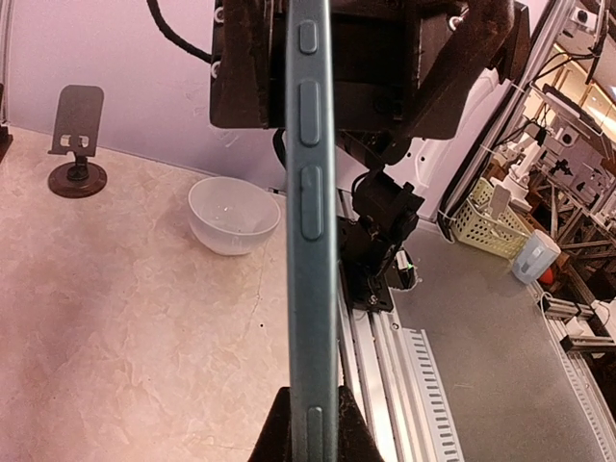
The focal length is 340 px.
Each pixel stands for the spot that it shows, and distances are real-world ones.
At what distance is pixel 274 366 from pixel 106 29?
60.3 centimetres

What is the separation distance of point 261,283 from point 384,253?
0.582 ft

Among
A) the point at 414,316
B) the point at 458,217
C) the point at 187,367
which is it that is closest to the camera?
the point at 187,367

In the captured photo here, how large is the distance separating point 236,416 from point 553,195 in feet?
13.056

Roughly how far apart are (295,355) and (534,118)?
776mm

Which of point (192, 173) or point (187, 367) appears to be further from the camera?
point (192, 173)

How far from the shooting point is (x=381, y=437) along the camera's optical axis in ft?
0.965

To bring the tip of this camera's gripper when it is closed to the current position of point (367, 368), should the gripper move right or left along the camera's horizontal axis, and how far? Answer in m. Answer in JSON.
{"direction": "right", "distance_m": 0.065}

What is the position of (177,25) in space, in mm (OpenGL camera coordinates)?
(-221, 346, -470)

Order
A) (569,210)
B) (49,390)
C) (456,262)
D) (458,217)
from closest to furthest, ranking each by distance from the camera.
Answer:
(49,390) < (456,262) < (458,217) < (569,210)

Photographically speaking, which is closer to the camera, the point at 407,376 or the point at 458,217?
the point at 407,376

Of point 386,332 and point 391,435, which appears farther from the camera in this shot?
point 386,332

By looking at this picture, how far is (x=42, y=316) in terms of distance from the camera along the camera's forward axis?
0.255 meters

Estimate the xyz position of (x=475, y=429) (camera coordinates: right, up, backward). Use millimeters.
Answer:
(202, -240, -329)

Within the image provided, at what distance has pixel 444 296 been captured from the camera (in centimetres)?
52.3

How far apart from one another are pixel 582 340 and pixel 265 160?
2.531ft

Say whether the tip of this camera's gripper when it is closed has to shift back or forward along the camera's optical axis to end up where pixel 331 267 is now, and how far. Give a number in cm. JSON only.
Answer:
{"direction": "back", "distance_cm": 4.2}

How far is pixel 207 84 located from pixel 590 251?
369.8cm

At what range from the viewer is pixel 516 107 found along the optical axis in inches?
22.20

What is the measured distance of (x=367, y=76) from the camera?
11.8 cm

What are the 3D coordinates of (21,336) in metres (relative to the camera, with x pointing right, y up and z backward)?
(-0.269, -0.098, -0.228)

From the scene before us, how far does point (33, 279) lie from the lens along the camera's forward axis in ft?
0.910

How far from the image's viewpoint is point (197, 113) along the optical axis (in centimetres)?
57.1

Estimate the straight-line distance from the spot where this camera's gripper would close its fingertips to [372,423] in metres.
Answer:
0.264

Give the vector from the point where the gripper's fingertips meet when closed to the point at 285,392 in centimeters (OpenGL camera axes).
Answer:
(-0.8, 0.6, 0.8)

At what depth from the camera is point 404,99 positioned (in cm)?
11.9

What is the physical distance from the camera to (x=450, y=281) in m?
0.570
